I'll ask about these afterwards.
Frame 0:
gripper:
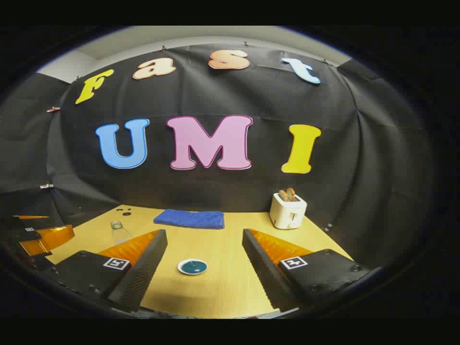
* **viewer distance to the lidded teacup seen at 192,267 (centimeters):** 37
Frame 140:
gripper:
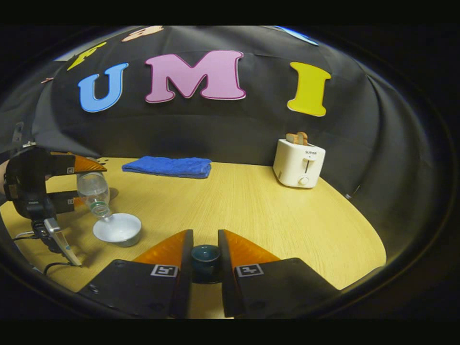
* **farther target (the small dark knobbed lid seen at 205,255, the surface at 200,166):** surface at 200,166
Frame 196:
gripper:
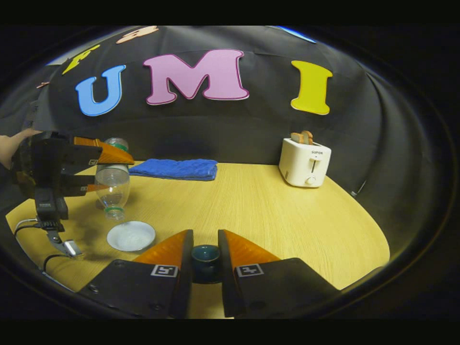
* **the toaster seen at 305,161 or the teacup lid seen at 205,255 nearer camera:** teacup lid
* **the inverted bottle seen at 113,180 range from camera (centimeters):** 17
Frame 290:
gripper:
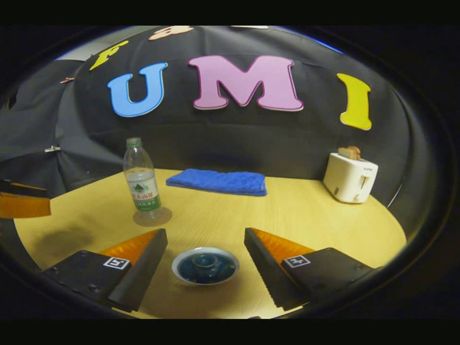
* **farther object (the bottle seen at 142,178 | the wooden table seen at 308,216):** wooden table
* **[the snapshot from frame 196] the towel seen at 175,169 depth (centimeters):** 56
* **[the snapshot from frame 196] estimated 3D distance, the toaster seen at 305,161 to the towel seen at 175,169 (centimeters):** 46
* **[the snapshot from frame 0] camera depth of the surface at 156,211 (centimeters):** 77
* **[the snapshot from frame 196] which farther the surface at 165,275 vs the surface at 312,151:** surface at 312,151
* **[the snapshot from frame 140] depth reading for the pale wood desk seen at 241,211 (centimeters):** 35
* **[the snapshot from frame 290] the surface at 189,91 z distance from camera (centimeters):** 48
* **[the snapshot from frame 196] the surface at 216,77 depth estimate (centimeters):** 45
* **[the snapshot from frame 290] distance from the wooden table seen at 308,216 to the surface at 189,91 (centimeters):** 60
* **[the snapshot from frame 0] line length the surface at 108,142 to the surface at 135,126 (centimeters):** 20
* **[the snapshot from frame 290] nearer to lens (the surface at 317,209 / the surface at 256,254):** surface at 256,254
